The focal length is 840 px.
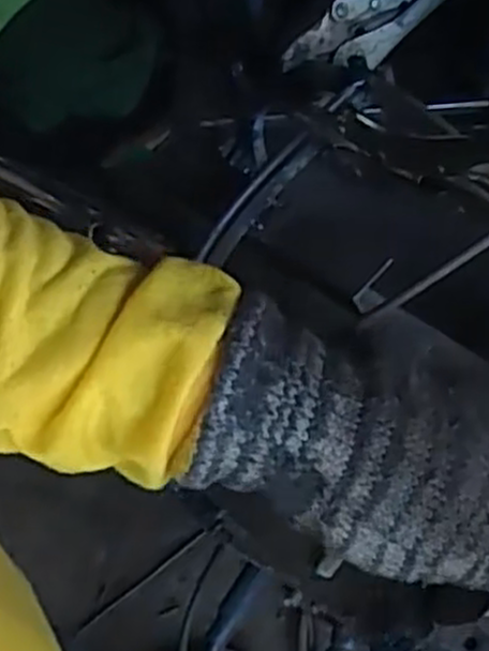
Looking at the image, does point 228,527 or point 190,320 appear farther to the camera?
point 228,527

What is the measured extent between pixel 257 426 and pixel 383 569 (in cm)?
6.3

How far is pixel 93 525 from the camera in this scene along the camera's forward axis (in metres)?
1.368

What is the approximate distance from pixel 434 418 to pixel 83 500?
1173 millimetres

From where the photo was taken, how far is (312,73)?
0.431 m

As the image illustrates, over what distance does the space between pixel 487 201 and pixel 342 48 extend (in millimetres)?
177

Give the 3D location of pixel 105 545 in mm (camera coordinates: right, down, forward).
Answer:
(-209, 333, 1360)

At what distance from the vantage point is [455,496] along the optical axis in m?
0.267

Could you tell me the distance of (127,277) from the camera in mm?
288

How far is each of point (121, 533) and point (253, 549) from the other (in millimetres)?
982

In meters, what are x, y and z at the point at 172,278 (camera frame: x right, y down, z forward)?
(-0.024, -0.016, 0.290)

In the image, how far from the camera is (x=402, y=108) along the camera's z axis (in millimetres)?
403

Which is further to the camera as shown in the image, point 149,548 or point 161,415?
point 149,548

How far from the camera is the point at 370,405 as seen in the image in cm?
26.9

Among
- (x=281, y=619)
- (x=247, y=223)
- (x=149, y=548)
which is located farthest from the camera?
(x=149, y=548)

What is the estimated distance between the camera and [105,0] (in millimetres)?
1551

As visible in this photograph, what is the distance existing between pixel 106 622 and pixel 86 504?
6.92 inches

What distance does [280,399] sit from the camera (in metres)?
0.270

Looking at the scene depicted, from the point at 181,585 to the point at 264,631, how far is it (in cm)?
18.3

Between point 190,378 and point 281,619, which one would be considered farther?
point 281,619

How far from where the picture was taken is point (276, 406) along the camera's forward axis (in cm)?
26.9

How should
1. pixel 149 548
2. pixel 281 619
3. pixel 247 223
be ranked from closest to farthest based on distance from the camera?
pixel 247 223 → pixel 281 619 → pixel 149 548

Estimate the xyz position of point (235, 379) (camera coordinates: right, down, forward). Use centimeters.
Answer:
(-0.2, 1.7, 26.8)
